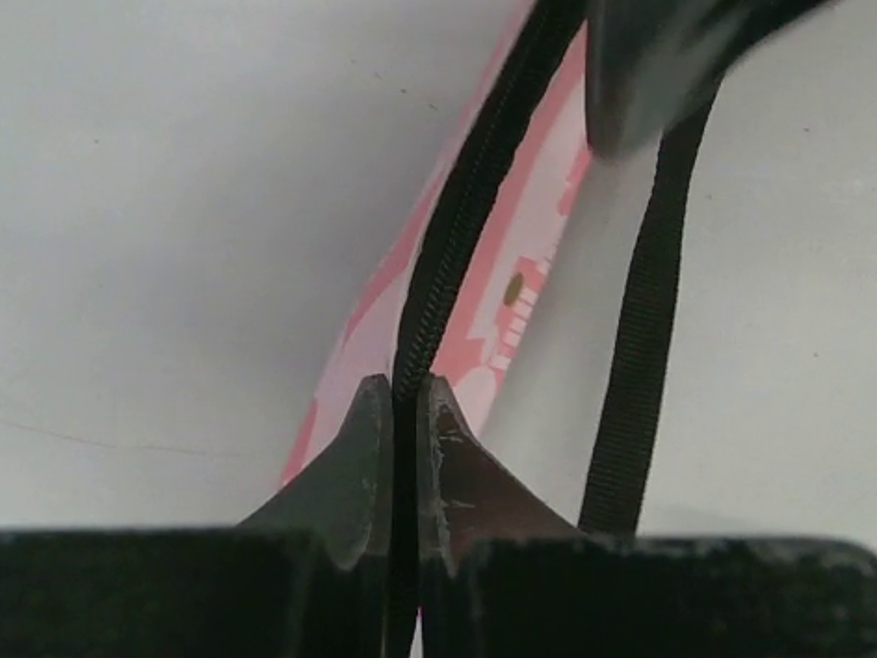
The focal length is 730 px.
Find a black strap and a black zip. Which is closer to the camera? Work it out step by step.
Black strap: pixel (623, 452), depth ~ 27.8 cm
Black zip: pixel (478, 173), depth ~ 14.6 cm
Compare the depths: 14.6 < 27.8
Answer: black zip
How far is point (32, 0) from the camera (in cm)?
38.8
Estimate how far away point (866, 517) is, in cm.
25.4
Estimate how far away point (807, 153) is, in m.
0.265
